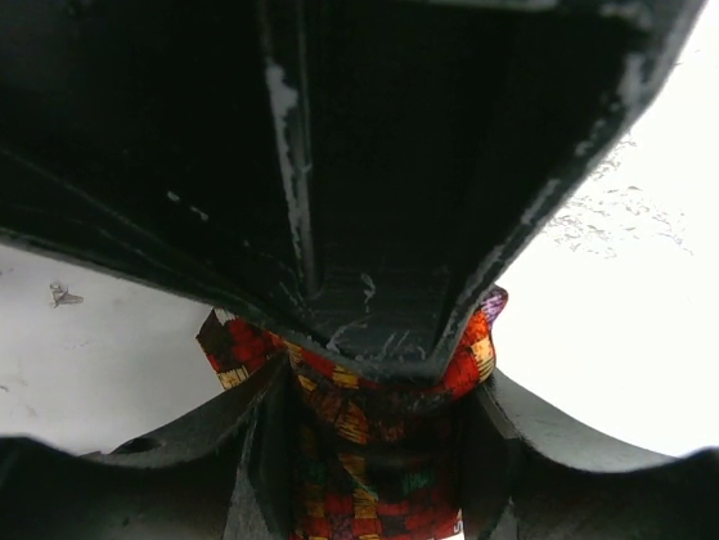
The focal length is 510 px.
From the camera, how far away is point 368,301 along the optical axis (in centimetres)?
7.3

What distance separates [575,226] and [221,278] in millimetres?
122

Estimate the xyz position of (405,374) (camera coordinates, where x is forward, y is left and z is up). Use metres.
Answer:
(0.092, -0.009, -0.019)

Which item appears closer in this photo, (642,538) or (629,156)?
(642,538)

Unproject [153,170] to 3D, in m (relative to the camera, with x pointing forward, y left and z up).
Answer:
(0.054, 0.022, 0.010)

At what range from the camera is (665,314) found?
6.41 inches

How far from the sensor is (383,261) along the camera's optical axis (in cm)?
6.5

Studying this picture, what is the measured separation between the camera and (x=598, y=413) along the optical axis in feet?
0.56

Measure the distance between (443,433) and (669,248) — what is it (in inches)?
4.04

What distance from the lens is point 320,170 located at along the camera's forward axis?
0.171 feet

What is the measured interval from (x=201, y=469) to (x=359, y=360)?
0.107 feet

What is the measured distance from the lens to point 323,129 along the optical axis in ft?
0.16

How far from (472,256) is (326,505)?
0.259 feet

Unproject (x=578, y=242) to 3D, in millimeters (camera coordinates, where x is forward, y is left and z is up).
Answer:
(155, -68, 9)

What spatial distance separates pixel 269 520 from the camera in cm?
9.4

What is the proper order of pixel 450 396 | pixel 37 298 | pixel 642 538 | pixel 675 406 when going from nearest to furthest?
pixel 642 538 < pixel 450 396 < pixel 37 298 < pixel 675 406

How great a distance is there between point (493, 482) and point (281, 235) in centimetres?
5.8

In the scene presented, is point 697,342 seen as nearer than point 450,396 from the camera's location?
No

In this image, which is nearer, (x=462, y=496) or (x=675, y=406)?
(x=462, y=496)

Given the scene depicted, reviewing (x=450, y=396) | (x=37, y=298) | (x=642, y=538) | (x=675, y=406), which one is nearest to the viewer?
(x=642, y=538)

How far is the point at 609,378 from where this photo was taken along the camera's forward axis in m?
0.17

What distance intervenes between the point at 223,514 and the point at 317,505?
0.05 meters

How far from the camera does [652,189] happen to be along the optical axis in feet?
0.50
